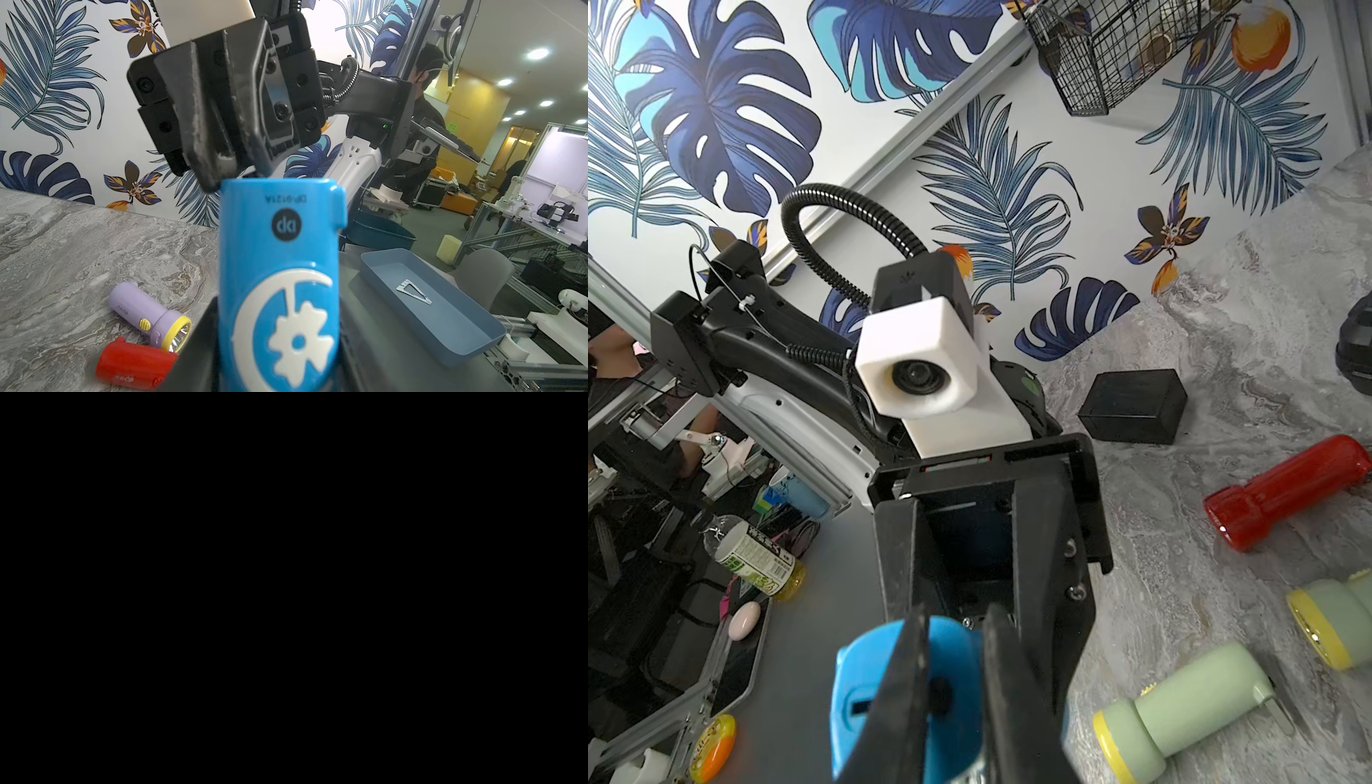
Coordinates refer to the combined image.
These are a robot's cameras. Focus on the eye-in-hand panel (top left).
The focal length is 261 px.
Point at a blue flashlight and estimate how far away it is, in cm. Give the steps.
Position in the image: (278, 307)
Endpoints: (220, 293), (339, 296)
Size in pixels = sqrt((339 - 220)^2 + (296 - 293)^2) = 119 px
Physical size: about 3.0 cm
Distance = focal length * physical size / size in pixels = 261 * 3.0 / 119 = 6.6 cm
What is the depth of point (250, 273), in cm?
6.3
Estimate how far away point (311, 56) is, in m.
0.16
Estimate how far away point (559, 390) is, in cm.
53.0
